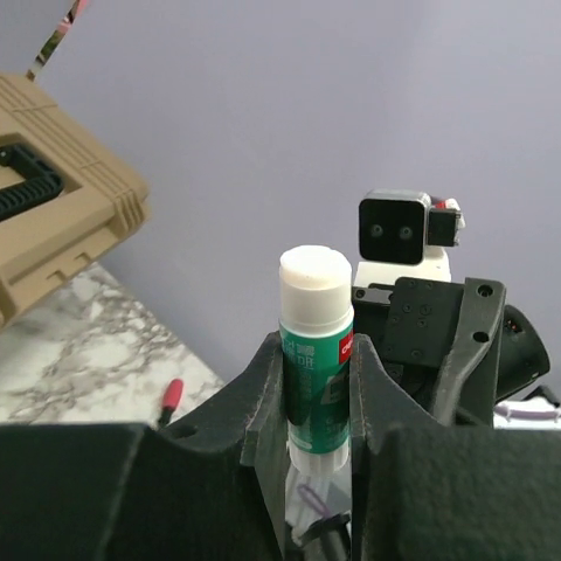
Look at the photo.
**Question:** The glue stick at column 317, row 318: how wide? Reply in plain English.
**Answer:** Around 0.7 inches across.

